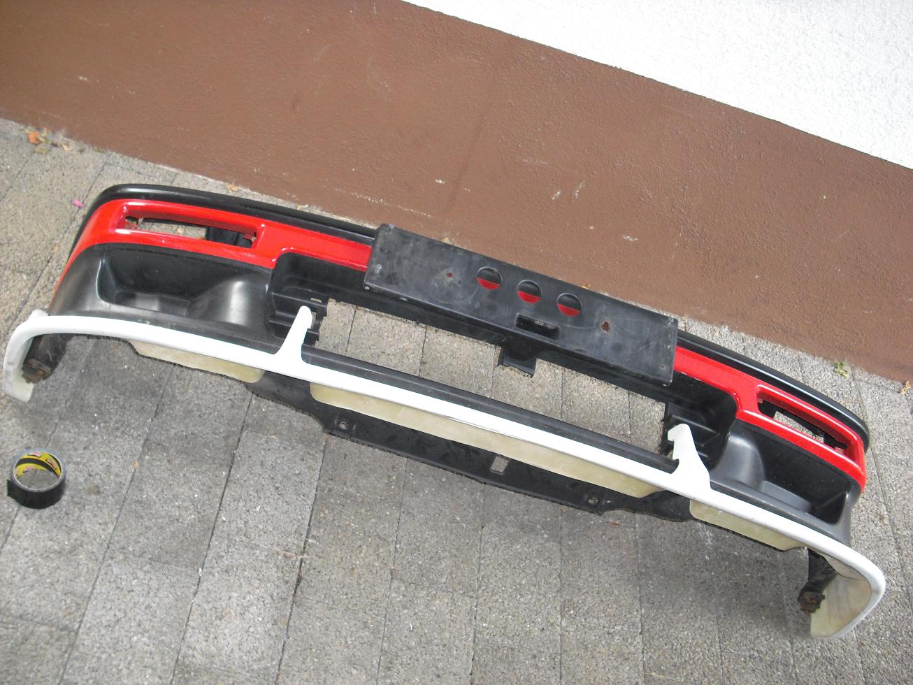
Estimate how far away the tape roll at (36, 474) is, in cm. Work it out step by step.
Endpoints: (37, 449), (37, 509)
Real size: about 10.1 cm
Size in the image = 509 - 449 = 60 px
Focal length: about 1000 px
Distance = focal length * real size / size in the image = 1000 * 10.1 / 60 = 168.3 cm
